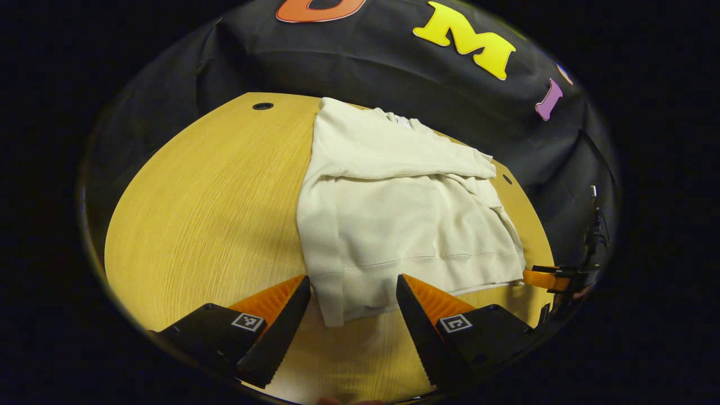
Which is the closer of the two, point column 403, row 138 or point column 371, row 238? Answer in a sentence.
Between point column 403, row 138 and point column 371, row 238, the one more in the foreground is point column 371, row 238.
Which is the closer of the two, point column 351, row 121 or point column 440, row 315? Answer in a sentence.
Between point column 351, row 121 and point column 440, row 315, the one more in the foreground is point column 440, row 315.
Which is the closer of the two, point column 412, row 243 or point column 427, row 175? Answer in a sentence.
Between point column 412, row 243 and point column 427, row 175, the one more in the foreground is point column 412, row 243.
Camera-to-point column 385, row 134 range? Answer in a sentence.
The depth of point column 385, row 134 is 31.4 centimeters.
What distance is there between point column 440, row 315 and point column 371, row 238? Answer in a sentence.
The distance of point column 440, row 315 from point column 371, row 238 is about 10.5 centimeters.
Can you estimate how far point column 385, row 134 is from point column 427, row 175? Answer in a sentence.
The estimated distance from point column 385, row 134 to point column 427, row 175 is 12.2 centimeters.
